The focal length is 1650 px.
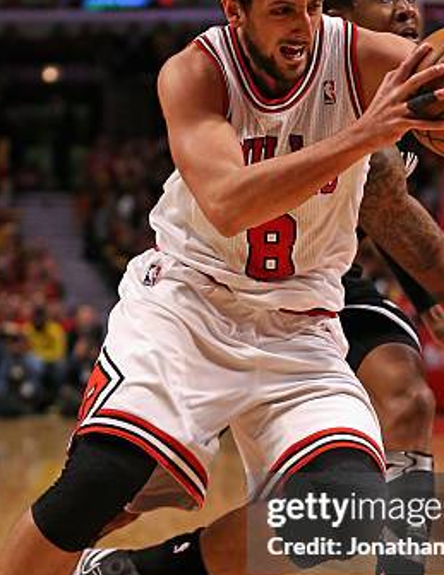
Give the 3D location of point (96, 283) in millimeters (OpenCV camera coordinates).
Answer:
(-1703, -57, 22613)

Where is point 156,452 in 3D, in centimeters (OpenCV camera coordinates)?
(-15, 39, 387)

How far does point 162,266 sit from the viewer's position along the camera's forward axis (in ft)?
14.0

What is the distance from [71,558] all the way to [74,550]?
0.03m

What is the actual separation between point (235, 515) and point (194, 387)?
61cm

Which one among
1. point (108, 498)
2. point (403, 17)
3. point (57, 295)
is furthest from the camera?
point (57, 295)

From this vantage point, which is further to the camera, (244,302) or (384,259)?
(384,259)

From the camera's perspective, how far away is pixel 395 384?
4.88 m

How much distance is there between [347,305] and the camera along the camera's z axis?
5.09 meters

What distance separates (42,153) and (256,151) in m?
26.3

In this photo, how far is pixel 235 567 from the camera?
177 inches

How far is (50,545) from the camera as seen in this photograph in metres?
3.86

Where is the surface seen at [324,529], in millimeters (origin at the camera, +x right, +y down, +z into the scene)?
(251, 593, 4026)

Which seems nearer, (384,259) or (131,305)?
(131,305)

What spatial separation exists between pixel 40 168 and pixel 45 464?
1782 cm

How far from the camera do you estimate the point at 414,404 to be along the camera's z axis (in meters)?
4.83

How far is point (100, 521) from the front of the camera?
3.86 metres

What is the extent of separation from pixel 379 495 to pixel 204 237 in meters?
0.78

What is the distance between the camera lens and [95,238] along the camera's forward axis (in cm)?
2231

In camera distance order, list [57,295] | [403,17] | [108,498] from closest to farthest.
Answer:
[108,498] → [403,17] → [57,295]

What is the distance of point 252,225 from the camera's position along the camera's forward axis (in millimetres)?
3689

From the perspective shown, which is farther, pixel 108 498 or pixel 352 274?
pixel 352 274

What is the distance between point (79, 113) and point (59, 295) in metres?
10.6
